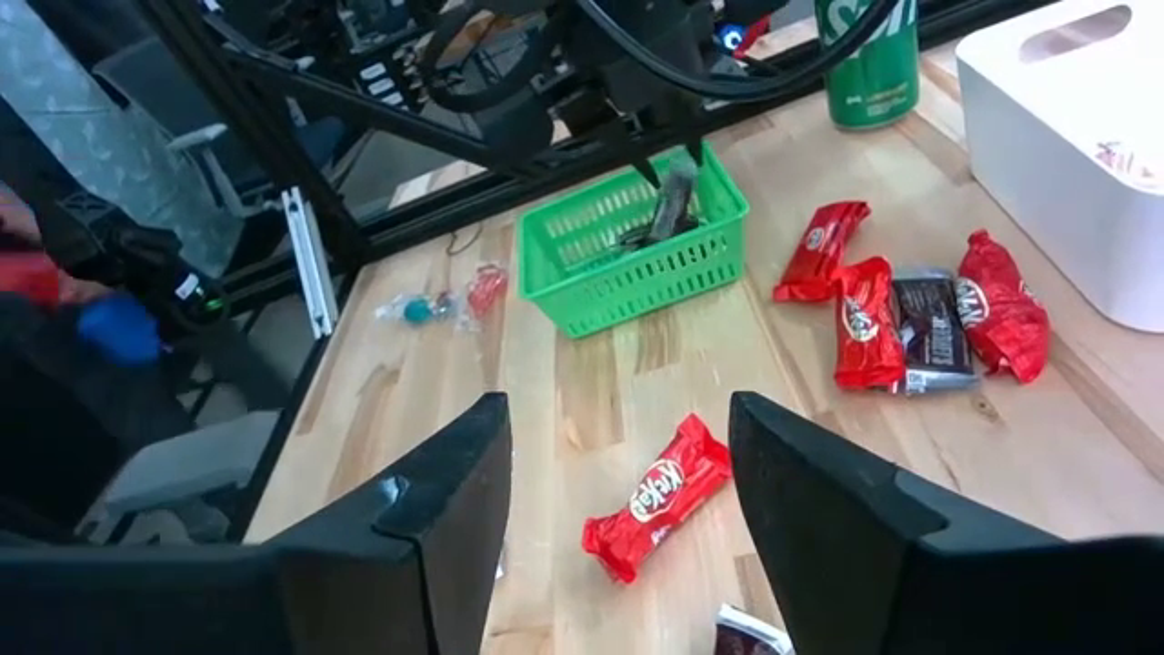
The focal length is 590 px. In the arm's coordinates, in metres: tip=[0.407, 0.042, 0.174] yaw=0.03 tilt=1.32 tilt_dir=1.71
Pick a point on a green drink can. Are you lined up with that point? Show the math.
Green drink can: at (870, 82)
Spot straight below the gripper: below the picture
Offset right in the picture ≈ 0.172 m
Offset up in the picture ≈ 0.372 m
Picture right, in the arm's axes = (cos(yaw), sin(yaw)) = (cos(0.03), sin(0.03)) = (1.000, 0.030)
Picture up, in the arm's axes = (-sin(yaw), cos(yaw)) = (-0.030, 1.000)
Move = offset right × picture right + offset up × picture up = 0.172 × (1.000, 0.030) + 0.372 × (-0.030, 1.000) = (0.161, 0.377) m
New position = tip + move = (0.407, 0.042) + (0.161, 0.377) = (0.568, 0.419) m
Distance to move = √(0.161² + 0.377²) = 0.410 m
Lined up (within 0.02 m)? 0.410 ≥ 0.02, so no
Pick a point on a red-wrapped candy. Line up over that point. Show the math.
Red-wrapped candy: at (688, 472)
Spot straight below the gripper: below the picture
Offset right in the picture ≈ -0.018 m
Offset up in the picture ≈ 0.110 m
Picture right, in the arm's axes = (cos(yaw), sin(yaw)) = (cos(0.03), sin(0.03)) = (1.000, 0.030)
Picture up, in the arm's axes = (-sin(yaw), cos(yaw)) = (-0.030, 1.000)
Move = offset right × picture right + offset up × picture up = -0.018 × (1.000, 0.030) + 0.110 × (-0.030, 1.000) = (-0.021, 0.109) m
New position = tip + move = (0.407, 0.042) + (-0.021, 0.109) = (0.386, 0.151) m
Distance to move = √((-0.021)² + 0.109²) = 0.111 m
Lined up already (within 0.02 m)? 0.111 ≥ 0.02, so no
